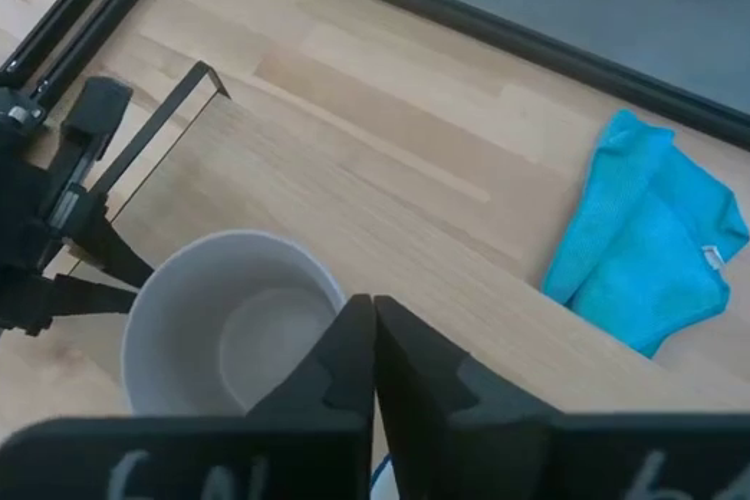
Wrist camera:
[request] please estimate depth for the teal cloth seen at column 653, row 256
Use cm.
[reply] 38.0
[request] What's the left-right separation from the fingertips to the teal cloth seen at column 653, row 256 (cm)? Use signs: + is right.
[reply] 24.4
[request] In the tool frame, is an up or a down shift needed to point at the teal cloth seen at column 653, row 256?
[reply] down
